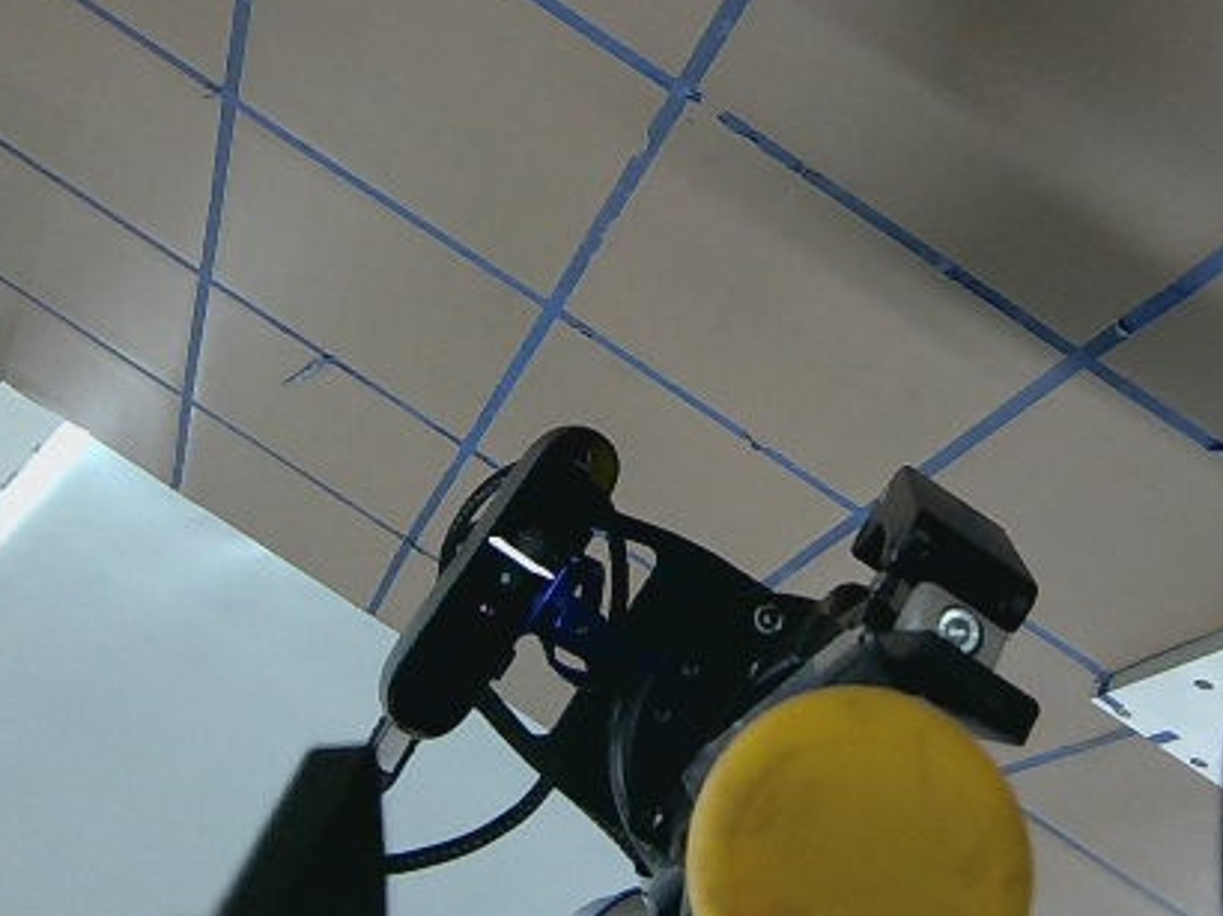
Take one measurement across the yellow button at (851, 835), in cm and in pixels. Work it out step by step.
True size ≈ 3.9 cm
Edges: (690, 835), (1024, 835)
Size in pixels = 1024 − 690 = 334 px
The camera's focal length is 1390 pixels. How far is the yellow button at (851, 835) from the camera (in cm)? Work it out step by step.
Distance from the camera = focal length × true size / size in pixels = 1390 × 3.9 / 334 = 16.2 cm
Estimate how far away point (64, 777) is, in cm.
191.8
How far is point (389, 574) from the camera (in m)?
1.33
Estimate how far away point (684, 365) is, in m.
0.85
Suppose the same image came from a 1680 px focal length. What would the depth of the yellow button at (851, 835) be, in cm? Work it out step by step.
Distance from the camera = focal length × true size / size in pixels = 1680 × 3.9 / 334 = 19.6 cm
